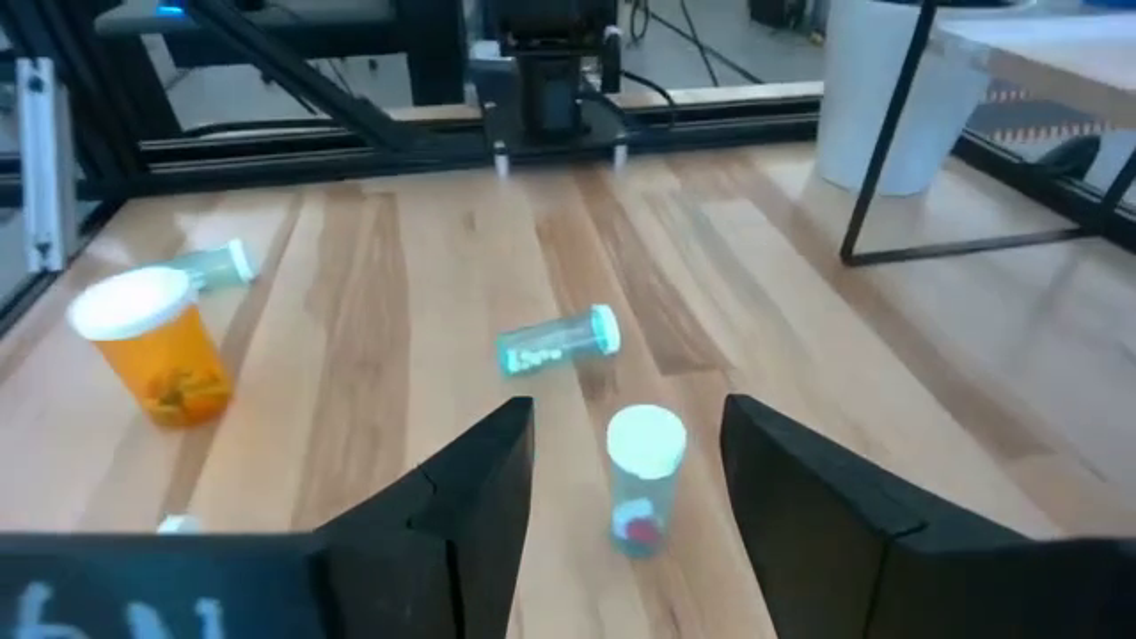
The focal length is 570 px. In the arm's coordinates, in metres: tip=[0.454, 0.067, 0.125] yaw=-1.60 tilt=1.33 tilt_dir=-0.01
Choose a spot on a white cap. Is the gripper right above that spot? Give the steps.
White cap: pixel (139, 299)
Going straight down, the gripper lands: below the picture
Gap right in the picture: about -0.206 m
Gap up in the picture: about 0.130 m
Picture right, in the arm's axes = (cos(yaw), sin(yaw)) = (cos(-1.60), sin(-1.60)) = (-0.029, -1.000)
Picture up, in the arm's axes = (-sin(yaw), cos(yaw)) = (1.000, -0.029)
Move = gap right * picture right + gap up * picture up = -0.206 * (-0.029, -1.000) + 0.130 * (1.000, -0.029) = (0.136, 0.202) m
New position = tip + move = (0.454, 0.067) + (0.136, 0.202) = (0.590, 0.269) m
Distance to move = sqrt(0.136^2 + 0.202^2) = 0.244 m
Lined up (within 0.02 m)? 0.244 >= 0.02, so no
